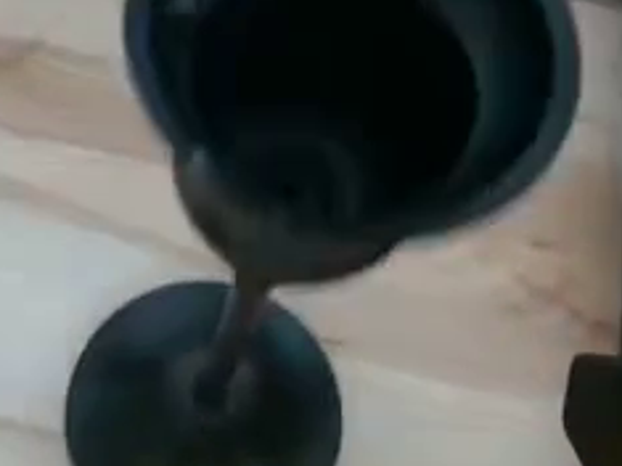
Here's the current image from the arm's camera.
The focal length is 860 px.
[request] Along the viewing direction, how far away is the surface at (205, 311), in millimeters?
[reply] Roughly 213 mm.
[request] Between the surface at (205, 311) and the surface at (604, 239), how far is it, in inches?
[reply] 4.5 in
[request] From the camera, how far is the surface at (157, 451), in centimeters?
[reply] 19.8 cm or so.
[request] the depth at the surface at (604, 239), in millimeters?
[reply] Depth: 250 mm.
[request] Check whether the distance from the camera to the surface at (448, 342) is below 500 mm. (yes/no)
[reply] Yes
